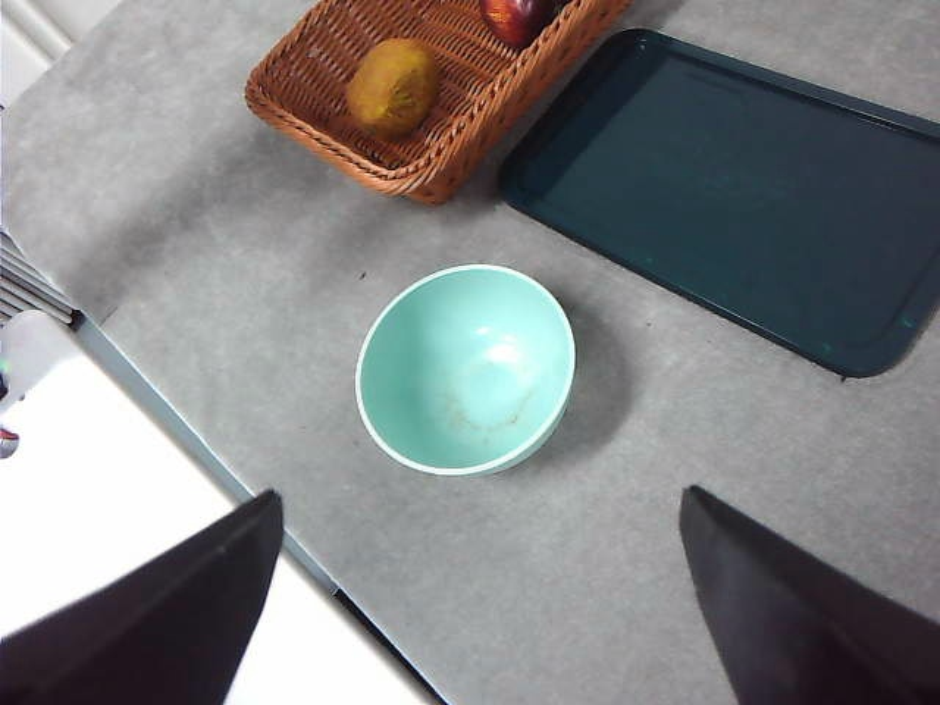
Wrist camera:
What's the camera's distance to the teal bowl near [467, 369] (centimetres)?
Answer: 40
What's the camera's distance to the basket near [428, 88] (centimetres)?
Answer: 46
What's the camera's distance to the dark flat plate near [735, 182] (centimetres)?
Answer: 40
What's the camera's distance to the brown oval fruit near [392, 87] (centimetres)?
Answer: 45
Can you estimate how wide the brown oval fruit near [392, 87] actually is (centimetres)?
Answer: 6
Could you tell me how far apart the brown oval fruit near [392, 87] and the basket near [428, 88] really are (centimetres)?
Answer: 3
